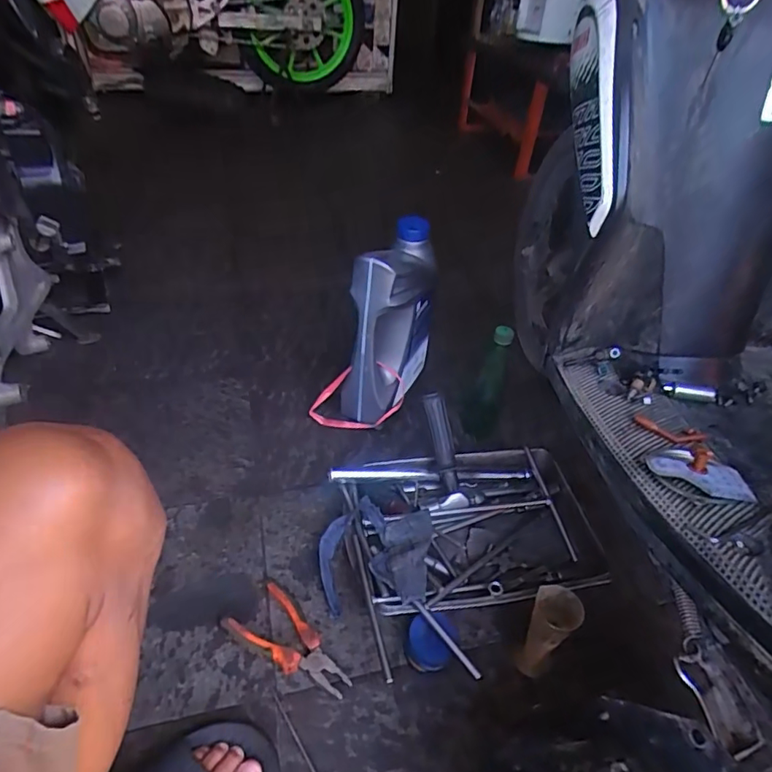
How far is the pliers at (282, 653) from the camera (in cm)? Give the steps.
Edge pixels: (221, 620), (351, 685)
True size across the view ≈ 18.0 cm
Size in pixels = √((351 - 221)² + (685 - 620)²) = 145 px
Focal length ≈ 530 px
Depth = focal length · true size / size in pixels = 530 · 18.0 / 145 = 65.8 cm
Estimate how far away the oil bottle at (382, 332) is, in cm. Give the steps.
Edge pixels: (398, 219), (380, 417)
True size across the view ≈ 34.0 cm
Size in pixels = √((398 - 380)² + (417 - 219)²) = 199 px
Depth = focal length · true size / size in pixels = 530 · 34.0 / 199 = 90.6 cm
